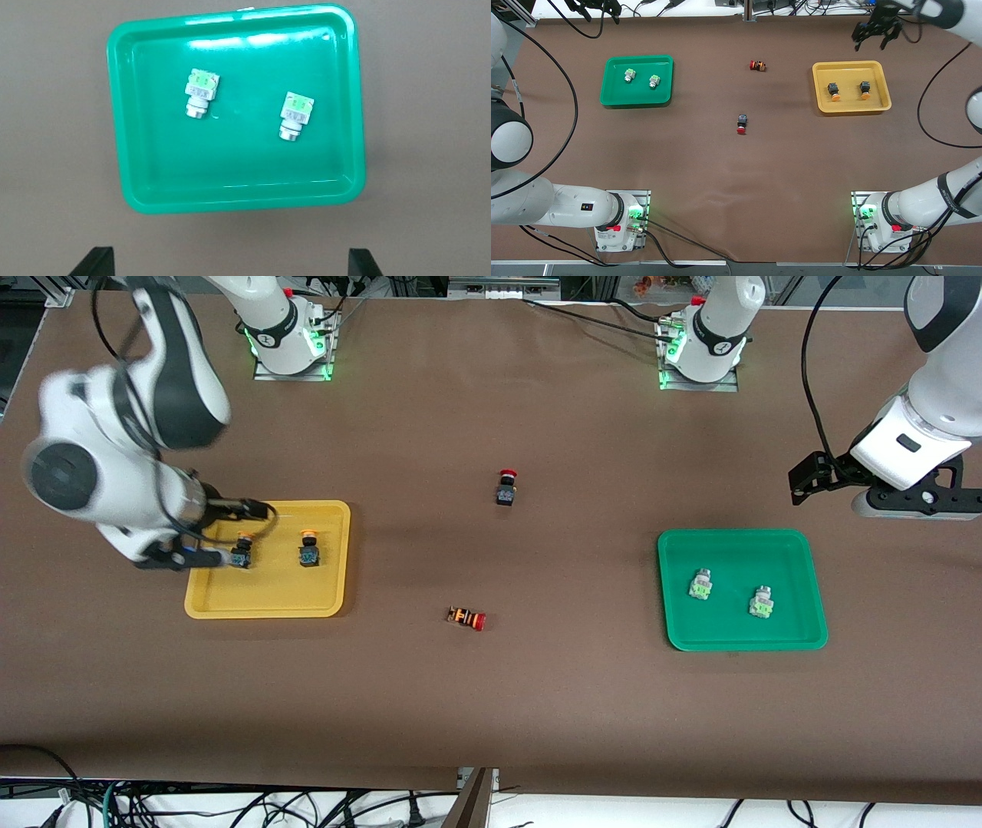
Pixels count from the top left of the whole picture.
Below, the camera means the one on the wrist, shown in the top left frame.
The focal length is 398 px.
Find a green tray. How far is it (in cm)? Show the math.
Position in the image: (234, 176)
Opposite edges: (114, 117), (361, 102)
Span in the image = sqrt((361 - 114)**2 + (117 - 102)**2) = 247 px
Real span ~ 32.8 cm
Distance from the camera = focal length * real span / span in the image = 398 * 32.8 / 247 = 52.9 cm
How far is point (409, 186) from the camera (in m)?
0.546
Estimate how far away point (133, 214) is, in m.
0.576
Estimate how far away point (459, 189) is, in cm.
54.2
